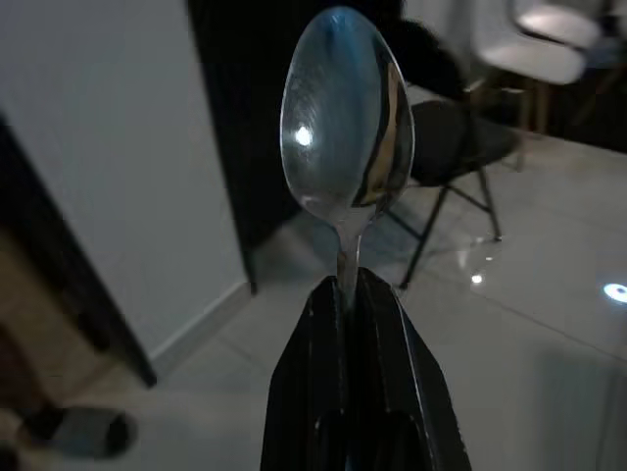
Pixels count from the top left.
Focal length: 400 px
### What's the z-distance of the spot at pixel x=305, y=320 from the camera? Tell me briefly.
Around 8.1 cm.

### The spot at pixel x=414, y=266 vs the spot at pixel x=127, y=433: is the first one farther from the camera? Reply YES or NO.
YES

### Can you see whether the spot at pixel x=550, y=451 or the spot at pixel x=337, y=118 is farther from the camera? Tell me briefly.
The spot at pixel x=550, y=451 is more distant.

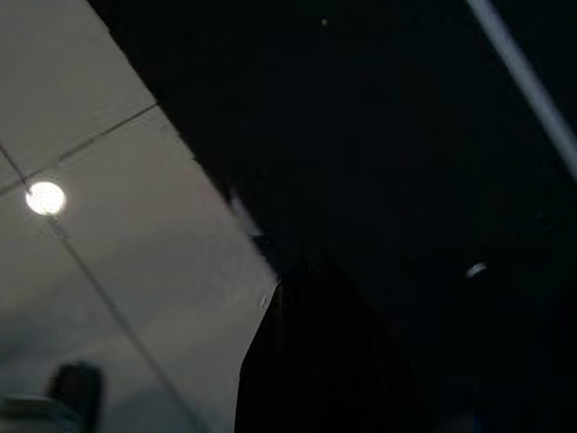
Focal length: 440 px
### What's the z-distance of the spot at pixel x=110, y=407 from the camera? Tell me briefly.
Around 56.4 cm.

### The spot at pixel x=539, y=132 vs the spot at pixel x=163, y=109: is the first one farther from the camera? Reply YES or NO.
YES

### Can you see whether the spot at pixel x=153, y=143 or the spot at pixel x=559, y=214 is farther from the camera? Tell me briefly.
The spot at pixel x=559, y=214 is more distant.

